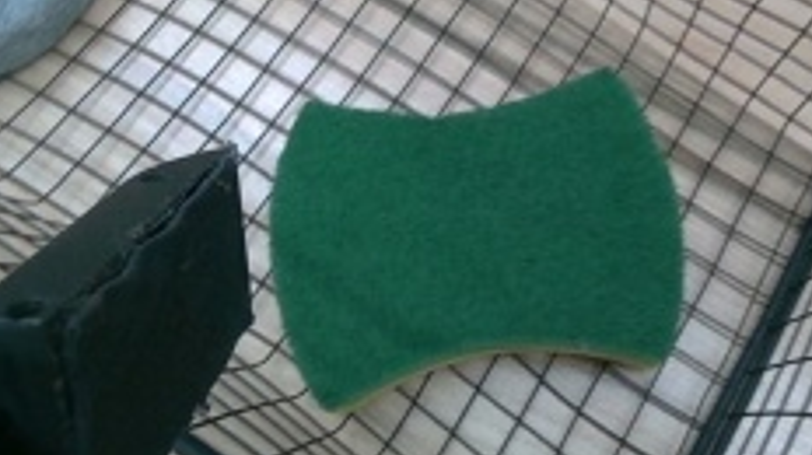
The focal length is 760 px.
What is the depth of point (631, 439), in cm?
19.5
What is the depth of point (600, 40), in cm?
23.5
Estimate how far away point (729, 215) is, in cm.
21.6
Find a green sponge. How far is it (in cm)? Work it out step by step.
Location: (477, 232)
Endpoints: (275, 264), (677, 206)
Size in the image = √((677 − 275)² + (264 − 206)²) = 406 px
Physical size ≈ 9.9 cm
Depth = focal length × physical size ÷ size in the image = 760 × 9.9 ÷ 406 = 18.5 cm
